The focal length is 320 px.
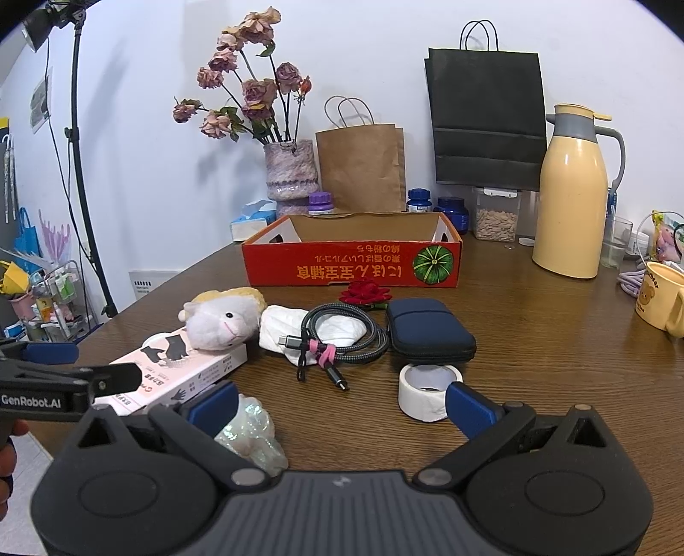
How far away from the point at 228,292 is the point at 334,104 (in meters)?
0.64

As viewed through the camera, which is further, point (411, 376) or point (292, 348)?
point (292, 348)

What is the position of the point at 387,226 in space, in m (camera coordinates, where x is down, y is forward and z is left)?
(-0.170, 0.643, -0.092)

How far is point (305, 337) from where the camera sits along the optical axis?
0.29 meters

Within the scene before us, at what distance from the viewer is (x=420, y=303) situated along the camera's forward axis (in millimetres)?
336

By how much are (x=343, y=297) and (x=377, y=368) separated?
13.2cm

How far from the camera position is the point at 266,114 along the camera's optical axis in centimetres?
60.2

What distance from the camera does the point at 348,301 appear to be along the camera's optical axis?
389 millimetres

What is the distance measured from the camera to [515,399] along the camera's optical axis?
24.3 centimetres

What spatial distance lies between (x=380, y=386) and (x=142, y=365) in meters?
0.22

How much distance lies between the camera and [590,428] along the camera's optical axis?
6.6 cm

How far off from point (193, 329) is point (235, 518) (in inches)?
10.15

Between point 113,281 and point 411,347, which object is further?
point 113,281

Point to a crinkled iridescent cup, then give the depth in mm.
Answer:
(250, 432), 181 mm

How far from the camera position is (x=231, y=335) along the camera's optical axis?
0.27 metres

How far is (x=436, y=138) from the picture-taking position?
23.32 inches

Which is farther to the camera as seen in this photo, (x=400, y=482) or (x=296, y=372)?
(x=296, y=372)

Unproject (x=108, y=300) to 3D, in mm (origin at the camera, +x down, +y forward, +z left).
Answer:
(-26, 801, 736)
